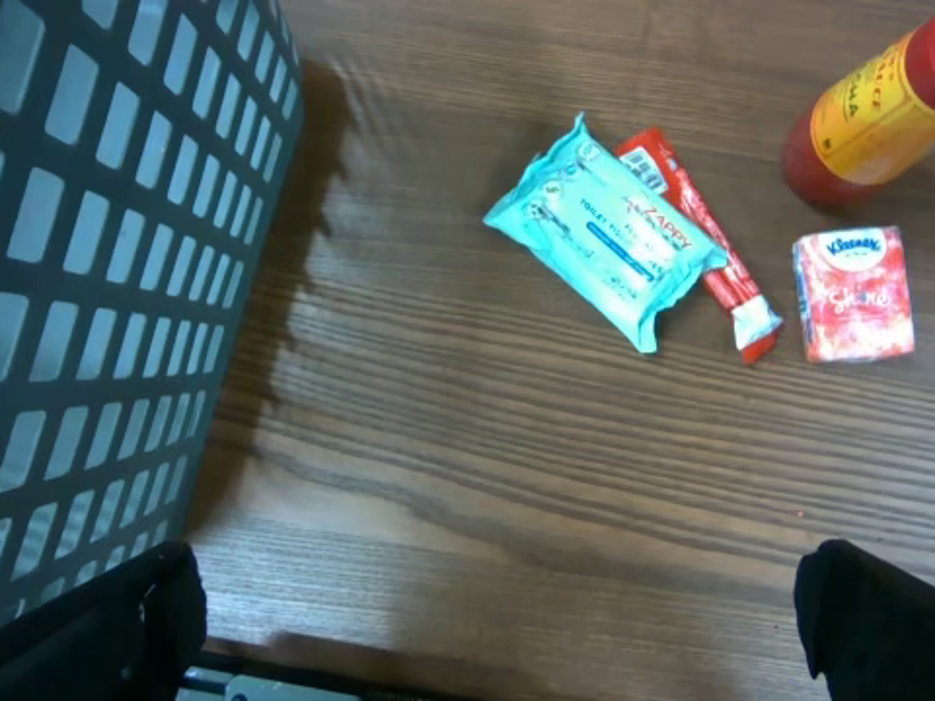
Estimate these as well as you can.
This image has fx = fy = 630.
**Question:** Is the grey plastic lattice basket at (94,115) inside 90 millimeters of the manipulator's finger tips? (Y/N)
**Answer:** N

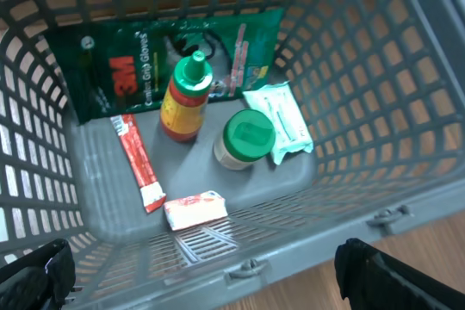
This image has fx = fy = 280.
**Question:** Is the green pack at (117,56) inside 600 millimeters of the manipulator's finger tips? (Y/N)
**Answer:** Y

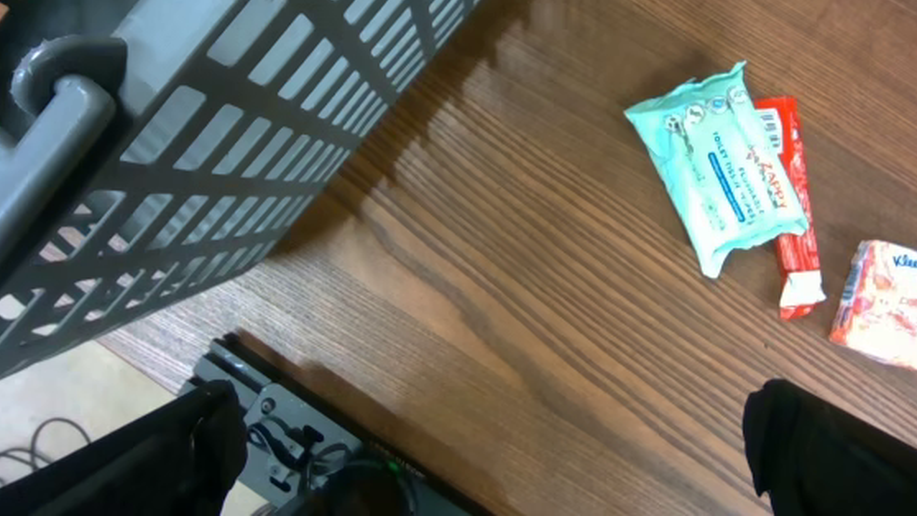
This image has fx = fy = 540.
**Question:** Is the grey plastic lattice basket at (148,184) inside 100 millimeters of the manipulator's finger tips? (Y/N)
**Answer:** N

